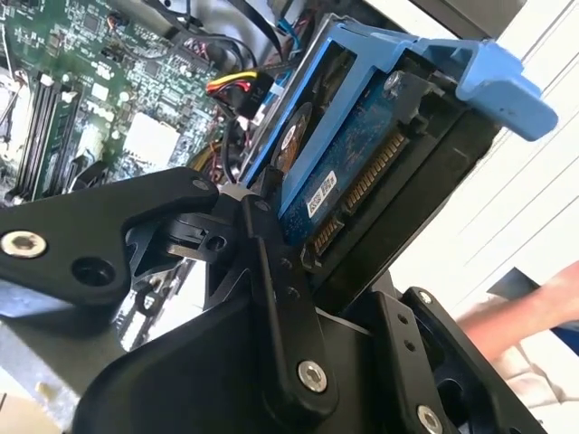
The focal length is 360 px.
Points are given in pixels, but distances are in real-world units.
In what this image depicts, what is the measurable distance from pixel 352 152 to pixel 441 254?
380mm

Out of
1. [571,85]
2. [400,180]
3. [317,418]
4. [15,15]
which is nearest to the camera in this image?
[317,418]

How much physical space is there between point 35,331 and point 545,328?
0.72 m

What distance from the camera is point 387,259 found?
0.10 meters

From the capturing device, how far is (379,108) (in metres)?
0.10

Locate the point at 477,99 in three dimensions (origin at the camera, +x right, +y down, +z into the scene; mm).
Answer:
(41, -25, 77)

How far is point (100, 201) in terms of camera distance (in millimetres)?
82

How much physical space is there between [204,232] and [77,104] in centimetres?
31.6

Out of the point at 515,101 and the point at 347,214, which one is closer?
the point at 515,101

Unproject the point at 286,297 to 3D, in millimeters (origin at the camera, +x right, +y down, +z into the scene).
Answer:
(0, 18, 81)

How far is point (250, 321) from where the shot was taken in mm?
79

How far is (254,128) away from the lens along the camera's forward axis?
0.30 meters

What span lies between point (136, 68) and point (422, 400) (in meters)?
0.35

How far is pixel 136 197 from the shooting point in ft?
0.29

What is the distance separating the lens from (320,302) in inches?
4.29

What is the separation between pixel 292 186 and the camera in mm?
130

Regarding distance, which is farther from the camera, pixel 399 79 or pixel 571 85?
pixel 571 85

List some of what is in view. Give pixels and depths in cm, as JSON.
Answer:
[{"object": "disk", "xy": [340, 173], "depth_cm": 10.8}]
